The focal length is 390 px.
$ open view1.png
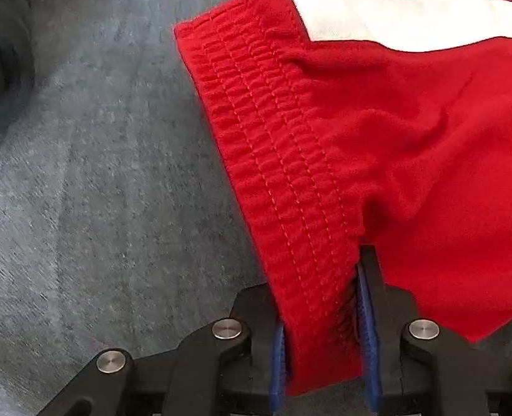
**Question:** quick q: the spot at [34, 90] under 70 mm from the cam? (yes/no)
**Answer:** no

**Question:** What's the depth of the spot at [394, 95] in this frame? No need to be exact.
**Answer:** 127 mm

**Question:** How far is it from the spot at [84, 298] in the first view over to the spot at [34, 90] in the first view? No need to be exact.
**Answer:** 90 mm

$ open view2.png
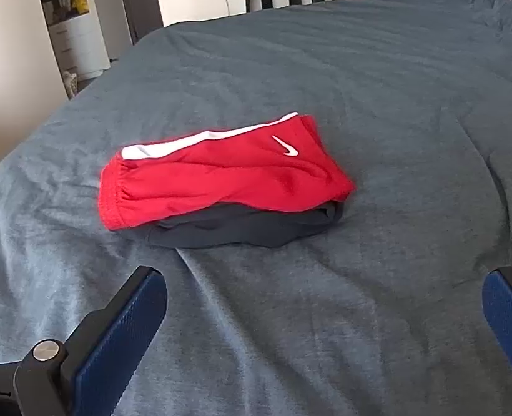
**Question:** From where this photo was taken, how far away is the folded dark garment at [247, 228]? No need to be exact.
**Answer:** 426 mm

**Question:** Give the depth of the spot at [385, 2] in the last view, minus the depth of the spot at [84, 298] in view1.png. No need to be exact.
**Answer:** 1242 mm

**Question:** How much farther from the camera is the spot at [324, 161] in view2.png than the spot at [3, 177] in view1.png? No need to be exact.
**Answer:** 318 mm

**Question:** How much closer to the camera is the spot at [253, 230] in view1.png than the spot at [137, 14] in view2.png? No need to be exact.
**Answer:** 3439 mm

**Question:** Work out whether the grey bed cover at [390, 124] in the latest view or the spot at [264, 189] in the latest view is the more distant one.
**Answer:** the grey bed cover at [390, 124] in the latest view

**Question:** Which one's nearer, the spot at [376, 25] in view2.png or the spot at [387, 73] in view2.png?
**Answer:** the spot at [387, 73] in view2.png

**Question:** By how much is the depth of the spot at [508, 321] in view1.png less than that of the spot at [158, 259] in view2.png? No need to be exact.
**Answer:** 315 mm

